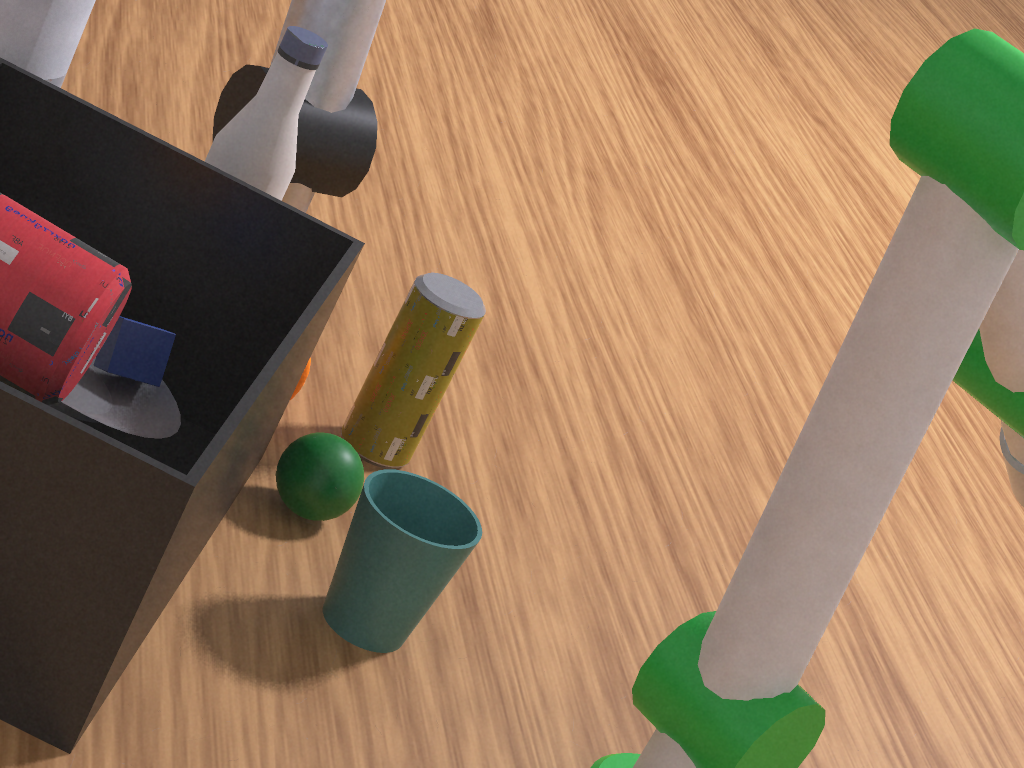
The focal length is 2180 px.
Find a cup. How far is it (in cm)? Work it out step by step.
Pixel: (397, 561)
Edge pixels: (375, 651), (432, 481)
Apparent span = sqrt((432 - 375)^2 + (651 - 481)^2) = 179 px
Actual span ≈ 10.9 cm
Distance from the camera = focal length * actual span / apparent span = 2180 * 10.9 / 179 = 132.7 cm
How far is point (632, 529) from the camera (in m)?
1.611
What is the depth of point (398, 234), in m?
1.898
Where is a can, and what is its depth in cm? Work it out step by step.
Pixel: (413, 370)
Edge pixels: (378, 353), (446, 387)
Apparent span = sqrt((446 - 378)^2 + (387 - 353)^2) = 76 px
Actual span ≈ 5.2 cm
Distance from the camera = focal length * actual span / apparent span = 2180 * 5.2 / 76 = 149.2 cm
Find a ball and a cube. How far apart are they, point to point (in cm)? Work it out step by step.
Ball: pixel (319, 476), depth ≈ 137.7 cm
Cube: pixel (136, 351), depth ≈ 128.1 cm
Gap across the image ≈ 12.6 cm
Depth gap = 137.7 - 128.1 = 9.6 cm
Straight-line distance = sqrt(gap across the image^2 + depth gap^2) = sqrt(12.6^2 + 9.6^2) = 15.8 cm
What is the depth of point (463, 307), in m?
1.466
